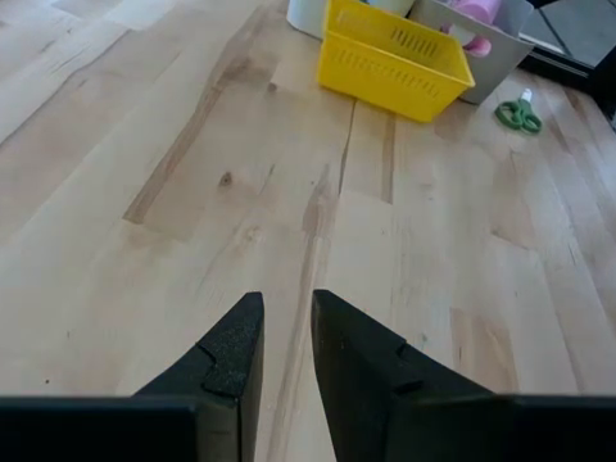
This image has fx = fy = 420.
What distance along the pointing axis separates the jaws from the yellow tray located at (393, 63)? Reply in plain English.
Answer: The remaining forward travel before the fingers are even with the yellow tray is 31.7 centimetres.
up or down, tool frame, gripper line to the yellow tray, how far
Reply in plain English.
Answer: In gripper coordinates, the vertical delta from the gripper's pointing axis to the yellow tray is 7.4 centimetres up.
The yellow tray — left of the gripper or not? True or false?
Answer: false
